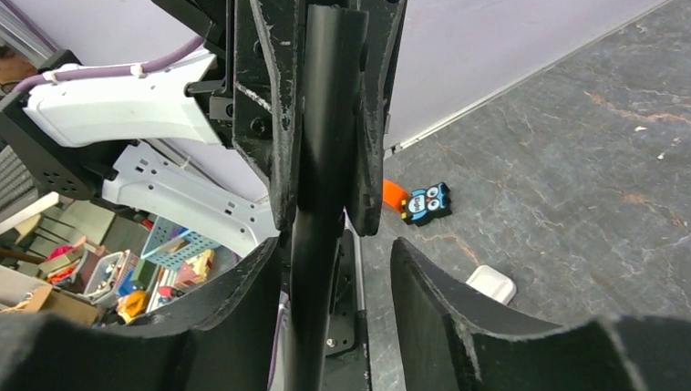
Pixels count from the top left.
**What's nearer the camera in this picture, point (x=534, y=51) or point (x=92, y=321)?**
point (x=534, y=51)

**What's nearer the camera in this picture, point (x=458, y=183) or point (x=279, y=20)?**
point (x=279, y=20)

**What's nearer the camera in this picture, point (x=676, y=231) or point (x=355, y=185)?**
point (x=355, y=185)

**Find the depth of point (x=652, y=68). Give it in mm. Just the number.**
487

**How far is point (x=458, y=183) from point (x=355, y=185)? Give it in mm. Just the number.**
467

**Say how far point (x=534, y=51) is from point (x=652, y=68). Give it in mm. Just the number.**
197

**What is the Euclidean distance between point (x=676, y=231) and point (x=92, y=321)? Give it in mm. Just the number.**
3396

